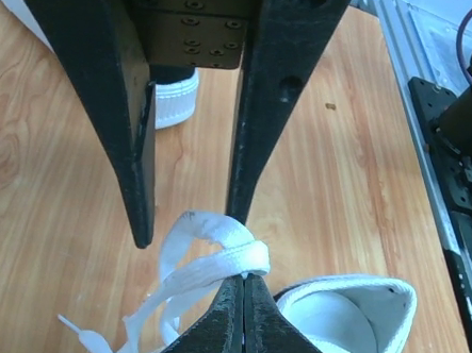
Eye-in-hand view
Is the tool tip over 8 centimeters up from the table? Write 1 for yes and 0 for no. 1
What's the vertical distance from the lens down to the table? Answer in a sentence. It's 26.1 centimeters up.
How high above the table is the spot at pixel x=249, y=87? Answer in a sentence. Its height is 17.6 centimeters.
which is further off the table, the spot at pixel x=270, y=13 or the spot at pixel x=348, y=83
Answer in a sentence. The spot at pixel x=270, y=13 is higher.
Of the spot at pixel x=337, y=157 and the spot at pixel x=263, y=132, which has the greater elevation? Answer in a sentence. The spot at pixel x=263, y=132 is higher.
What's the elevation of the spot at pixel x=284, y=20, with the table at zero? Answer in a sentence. It's 20.2 centimeters up.
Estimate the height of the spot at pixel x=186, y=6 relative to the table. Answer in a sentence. It's 18.3 centimeters up.
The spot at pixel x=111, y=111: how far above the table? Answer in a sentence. It's 15.3 centimeters up.
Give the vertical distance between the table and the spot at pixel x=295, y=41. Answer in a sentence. It's 19.7 centimeters up.
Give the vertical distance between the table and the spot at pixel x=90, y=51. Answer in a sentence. It's 17.3 centimeters up.
